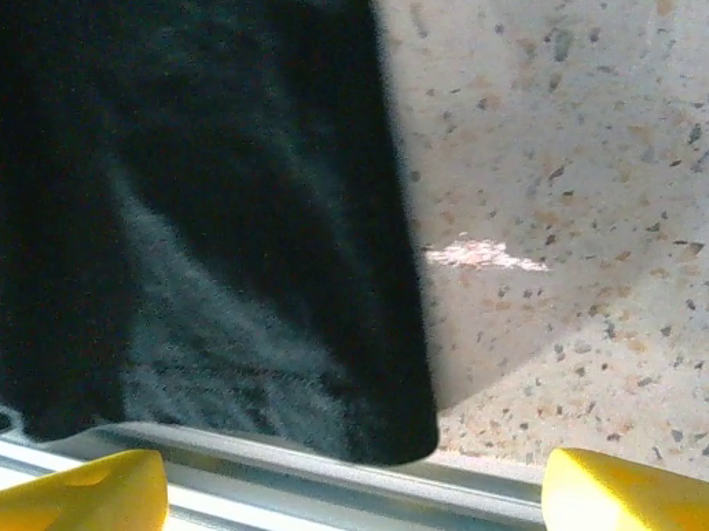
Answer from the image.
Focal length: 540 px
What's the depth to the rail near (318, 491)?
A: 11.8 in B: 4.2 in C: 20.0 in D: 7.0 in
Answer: D
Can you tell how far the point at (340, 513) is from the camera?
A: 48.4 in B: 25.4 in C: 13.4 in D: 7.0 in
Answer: D
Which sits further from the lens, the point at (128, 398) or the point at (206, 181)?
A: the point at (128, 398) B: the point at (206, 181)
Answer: A
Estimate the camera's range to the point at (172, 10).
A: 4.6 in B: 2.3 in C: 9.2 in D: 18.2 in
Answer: A
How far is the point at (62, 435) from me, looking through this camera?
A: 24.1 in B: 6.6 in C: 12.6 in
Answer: B
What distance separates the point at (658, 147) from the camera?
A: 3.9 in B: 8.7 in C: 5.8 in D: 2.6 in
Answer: A
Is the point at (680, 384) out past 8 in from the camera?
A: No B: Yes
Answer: A
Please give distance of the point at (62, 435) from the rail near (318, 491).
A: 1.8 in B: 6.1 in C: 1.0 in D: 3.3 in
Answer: D
